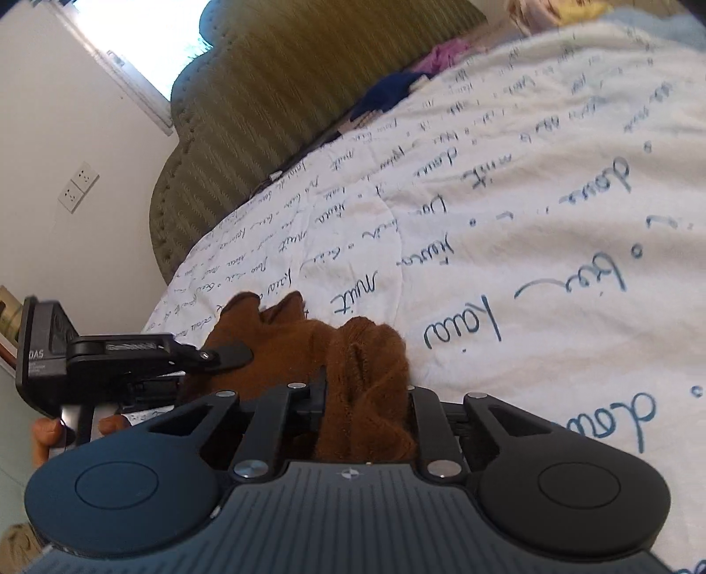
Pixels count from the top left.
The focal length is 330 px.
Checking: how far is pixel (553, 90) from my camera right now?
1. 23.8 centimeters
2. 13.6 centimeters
1. 23.8 centimeters
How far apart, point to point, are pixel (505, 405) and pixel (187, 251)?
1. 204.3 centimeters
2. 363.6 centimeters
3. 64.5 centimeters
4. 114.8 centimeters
4. 114.8 centimeters
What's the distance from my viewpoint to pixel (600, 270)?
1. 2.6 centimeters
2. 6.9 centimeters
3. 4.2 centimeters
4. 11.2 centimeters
4. 11.2 centimeters
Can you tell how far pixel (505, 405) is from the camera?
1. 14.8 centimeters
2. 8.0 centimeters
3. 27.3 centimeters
2. 8.0 centimeters
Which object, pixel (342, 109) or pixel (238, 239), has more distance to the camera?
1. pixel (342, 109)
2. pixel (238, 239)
1. pixel (342, 109)
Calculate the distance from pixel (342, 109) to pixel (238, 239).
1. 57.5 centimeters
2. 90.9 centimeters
2. 90.9 centimeters
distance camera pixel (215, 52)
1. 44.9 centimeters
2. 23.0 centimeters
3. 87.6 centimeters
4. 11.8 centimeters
3. 87.6 centimeters
